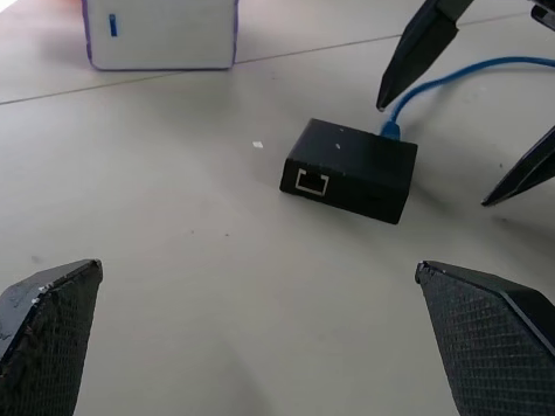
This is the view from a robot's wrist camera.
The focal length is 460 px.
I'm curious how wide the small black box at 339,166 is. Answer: 2.2 inches
